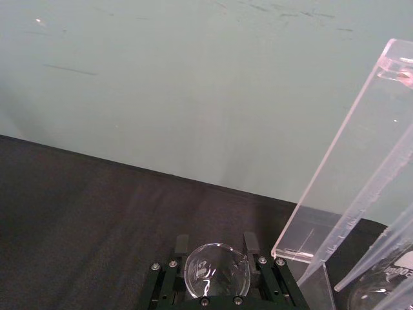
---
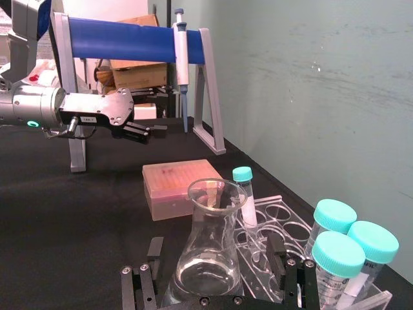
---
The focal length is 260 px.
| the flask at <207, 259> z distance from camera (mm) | 198 |
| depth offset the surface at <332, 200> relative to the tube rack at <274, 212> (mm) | -94 |
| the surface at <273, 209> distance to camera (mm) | 334 |
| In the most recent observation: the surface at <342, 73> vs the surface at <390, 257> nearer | surface at <390, 257> |
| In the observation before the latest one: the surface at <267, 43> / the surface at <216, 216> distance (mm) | 324 |
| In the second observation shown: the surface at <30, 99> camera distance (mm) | 335 |
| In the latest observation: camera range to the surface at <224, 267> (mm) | 202 |
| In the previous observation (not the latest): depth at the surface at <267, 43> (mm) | 436 |
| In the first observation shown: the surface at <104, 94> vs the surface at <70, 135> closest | surface at <104, 94> |
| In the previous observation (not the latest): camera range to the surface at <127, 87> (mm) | 540 |
